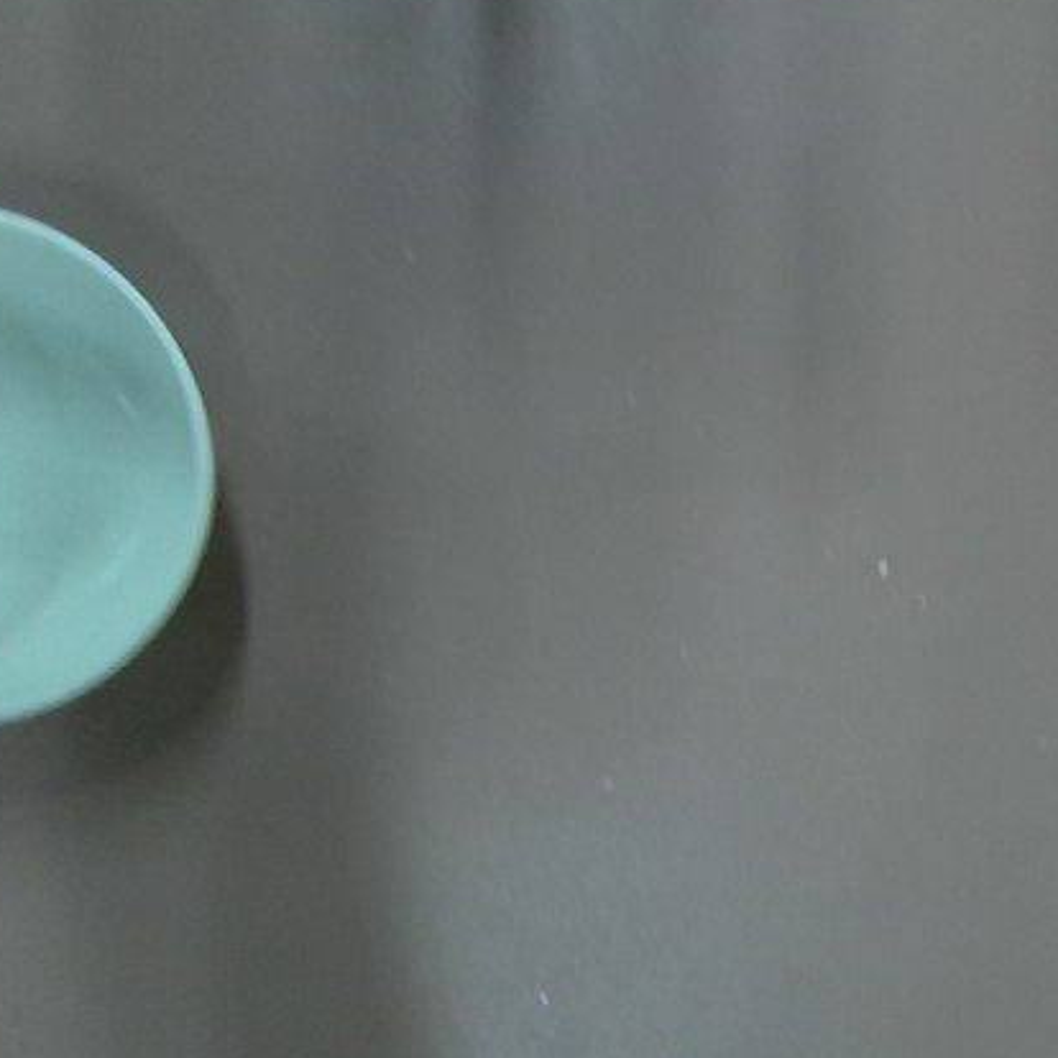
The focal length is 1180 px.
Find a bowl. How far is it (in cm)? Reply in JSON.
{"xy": [47, 458], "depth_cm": 35.6}
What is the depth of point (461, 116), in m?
0.38
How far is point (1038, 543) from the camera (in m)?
0.40
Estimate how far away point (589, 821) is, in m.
0.39
